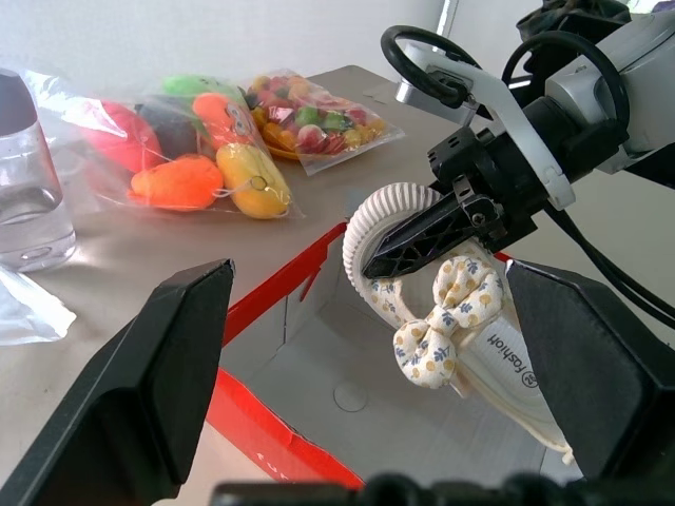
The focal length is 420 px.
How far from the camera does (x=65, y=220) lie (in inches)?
11.71

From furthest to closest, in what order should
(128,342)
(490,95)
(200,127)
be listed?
(200,127), (490,95), (128,342)

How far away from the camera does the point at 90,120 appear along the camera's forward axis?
1.059 ft

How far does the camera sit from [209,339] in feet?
0.277

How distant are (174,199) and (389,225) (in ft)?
0.700

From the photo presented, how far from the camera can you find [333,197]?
1.455ft

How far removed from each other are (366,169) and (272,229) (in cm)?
16.9

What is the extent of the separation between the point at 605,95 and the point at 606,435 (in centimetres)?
18.3

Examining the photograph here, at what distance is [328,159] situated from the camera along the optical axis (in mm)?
465

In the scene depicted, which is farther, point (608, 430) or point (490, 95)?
point (490, 95)

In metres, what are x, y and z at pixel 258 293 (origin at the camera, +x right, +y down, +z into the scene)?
(-0.046, 0.023, 0.241)

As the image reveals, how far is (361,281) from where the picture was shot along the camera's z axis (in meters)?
0.235

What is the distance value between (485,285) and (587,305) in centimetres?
12.0

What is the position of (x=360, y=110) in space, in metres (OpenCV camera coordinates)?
(0.027, -0.181, 0.520)

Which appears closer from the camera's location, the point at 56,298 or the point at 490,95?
the point at 490,95

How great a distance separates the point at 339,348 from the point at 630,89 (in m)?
0.215

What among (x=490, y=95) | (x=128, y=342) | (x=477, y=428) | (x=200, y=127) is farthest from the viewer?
(x=200, y=127)

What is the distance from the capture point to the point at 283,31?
74.4 cm

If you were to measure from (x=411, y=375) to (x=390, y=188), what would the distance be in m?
0.094

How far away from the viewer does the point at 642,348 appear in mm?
63

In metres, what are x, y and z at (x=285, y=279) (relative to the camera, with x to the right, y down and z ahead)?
(-0.033, 0.016, 0.257)

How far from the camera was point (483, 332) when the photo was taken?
20.2cm

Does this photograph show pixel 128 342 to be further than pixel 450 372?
No
